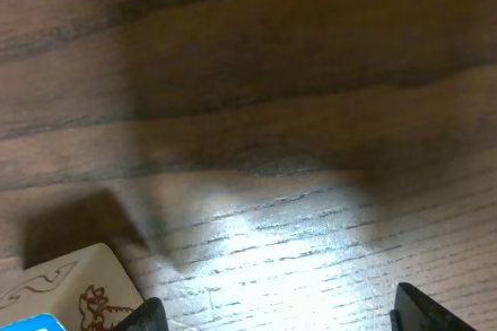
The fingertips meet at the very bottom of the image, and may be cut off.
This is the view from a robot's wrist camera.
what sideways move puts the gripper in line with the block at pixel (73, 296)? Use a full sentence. In the left-right direction, the block at pixel (73, 296) is displaced from the claw by 4.7 centimeters to the left.
